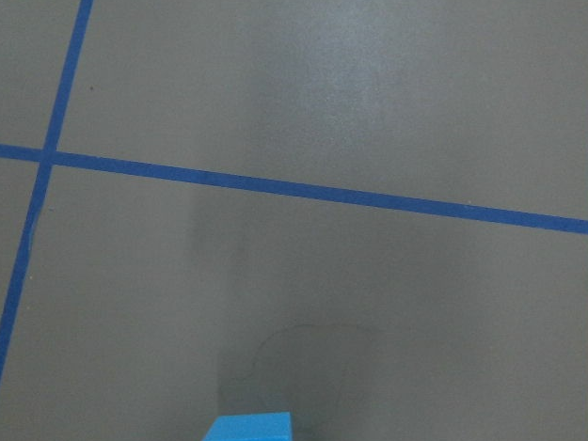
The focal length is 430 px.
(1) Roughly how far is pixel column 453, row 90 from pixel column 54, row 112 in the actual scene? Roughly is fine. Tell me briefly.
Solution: Around 30 cm.
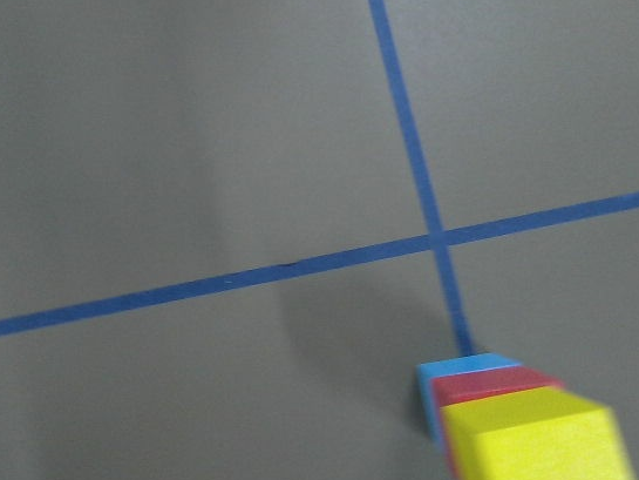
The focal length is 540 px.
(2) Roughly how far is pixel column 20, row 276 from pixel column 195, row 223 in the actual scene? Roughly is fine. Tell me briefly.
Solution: Around 12 cm.
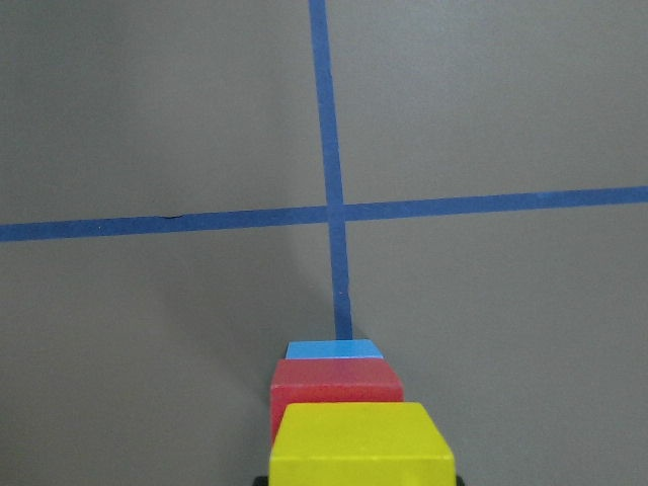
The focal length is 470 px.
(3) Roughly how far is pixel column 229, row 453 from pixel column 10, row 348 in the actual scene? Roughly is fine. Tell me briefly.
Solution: Around 14 cm.
